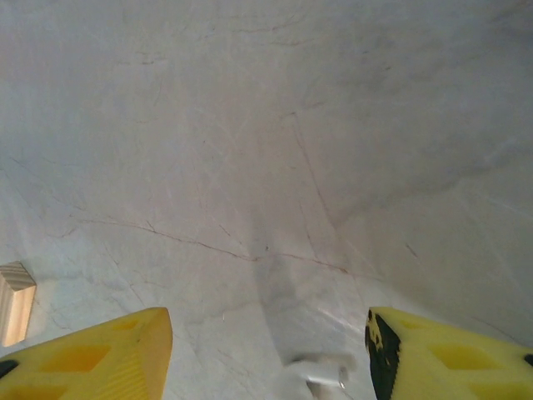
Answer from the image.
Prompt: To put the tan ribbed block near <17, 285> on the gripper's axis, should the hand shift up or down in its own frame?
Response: down

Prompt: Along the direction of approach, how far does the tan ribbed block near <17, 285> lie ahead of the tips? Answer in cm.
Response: 11.2

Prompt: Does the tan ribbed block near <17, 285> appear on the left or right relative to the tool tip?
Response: left

